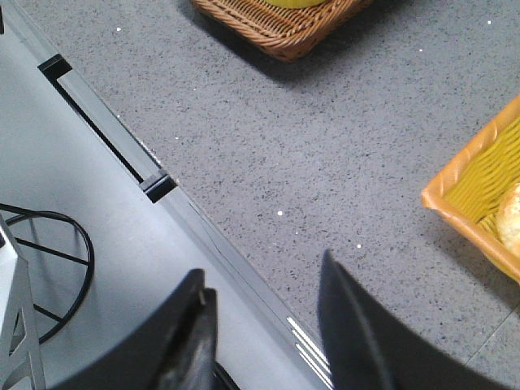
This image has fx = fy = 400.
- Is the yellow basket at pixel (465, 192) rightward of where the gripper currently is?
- yes
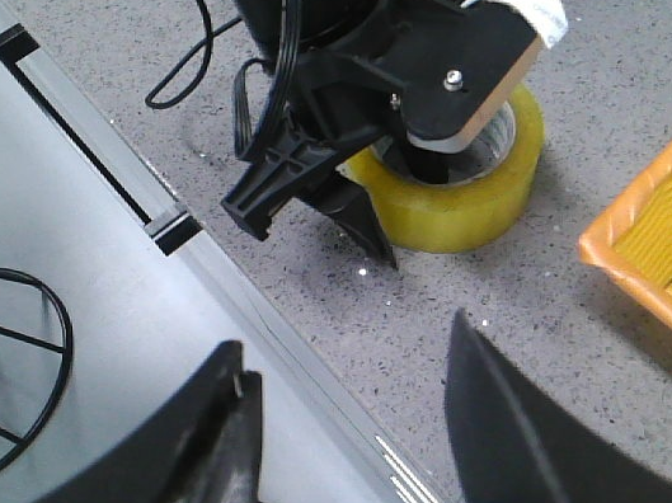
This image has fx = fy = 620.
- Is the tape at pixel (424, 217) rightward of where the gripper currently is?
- yes
